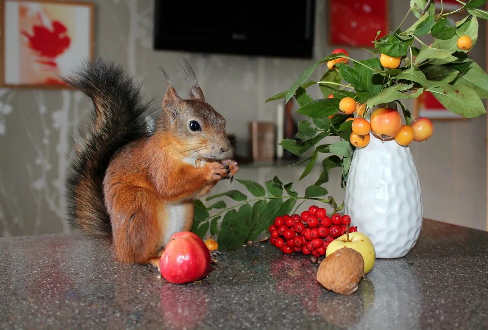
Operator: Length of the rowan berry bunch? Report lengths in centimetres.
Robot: 8.4
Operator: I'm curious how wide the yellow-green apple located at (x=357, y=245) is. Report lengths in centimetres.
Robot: 4.0
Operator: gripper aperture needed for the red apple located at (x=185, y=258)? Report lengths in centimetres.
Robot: 4.5
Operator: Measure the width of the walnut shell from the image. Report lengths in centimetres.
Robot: 3.5
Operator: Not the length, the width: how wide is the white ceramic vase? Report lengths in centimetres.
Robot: 7.3
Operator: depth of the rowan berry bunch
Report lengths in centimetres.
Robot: 67.5
